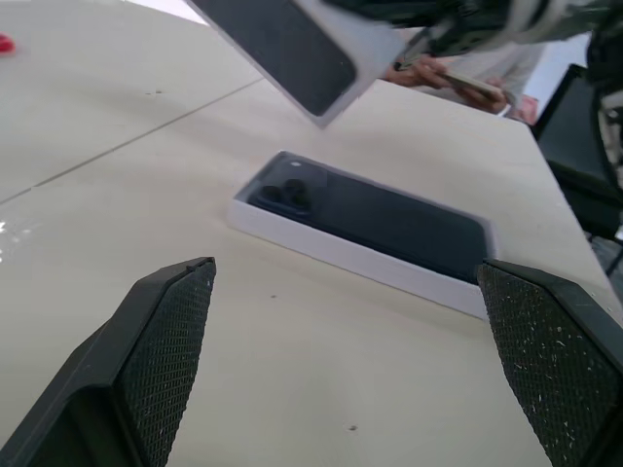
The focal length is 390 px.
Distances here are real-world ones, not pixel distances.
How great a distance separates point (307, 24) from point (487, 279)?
0.164 metres

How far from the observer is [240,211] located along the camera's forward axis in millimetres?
234

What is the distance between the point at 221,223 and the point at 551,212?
0.321 metres

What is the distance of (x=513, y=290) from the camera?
0.278 ft

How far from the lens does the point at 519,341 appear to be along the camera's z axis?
0.270ft

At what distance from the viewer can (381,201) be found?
0.882 feet

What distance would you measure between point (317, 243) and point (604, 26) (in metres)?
0.233

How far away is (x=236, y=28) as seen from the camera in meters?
0.206

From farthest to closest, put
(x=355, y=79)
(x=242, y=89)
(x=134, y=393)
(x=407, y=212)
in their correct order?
1. (x=242, y=89)
2. (x=407, y=212)
3. (x=355, y=79)
4. (x=134, y=393)

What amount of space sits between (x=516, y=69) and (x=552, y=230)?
2.574 feet

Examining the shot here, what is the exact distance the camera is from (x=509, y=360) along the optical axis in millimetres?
86

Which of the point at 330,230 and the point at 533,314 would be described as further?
the point at 330,230

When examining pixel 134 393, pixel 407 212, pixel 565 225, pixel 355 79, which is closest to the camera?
pixel 134 393

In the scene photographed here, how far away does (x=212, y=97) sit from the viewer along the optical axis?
41.5cm

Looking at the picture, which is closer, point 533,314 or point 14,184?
point 533,314

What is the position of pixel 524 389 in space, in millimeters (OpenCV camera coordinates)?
(45, 33, 80)

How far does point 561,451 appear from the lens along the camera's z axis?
2.66 inches

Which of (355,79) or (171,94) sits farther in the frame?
(171,94)

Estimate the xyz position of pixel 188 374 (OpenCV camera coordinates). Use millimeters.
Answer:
(-26, 30, 82)

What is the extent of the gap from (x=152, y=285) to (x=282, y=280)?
0.141 m

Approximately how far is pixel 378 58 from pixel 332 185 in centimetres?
9.1

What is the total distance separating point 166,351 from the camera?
0.235ft

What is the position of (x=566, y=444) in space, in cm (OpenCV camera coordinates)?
(4.5, 3.7, 6.7)
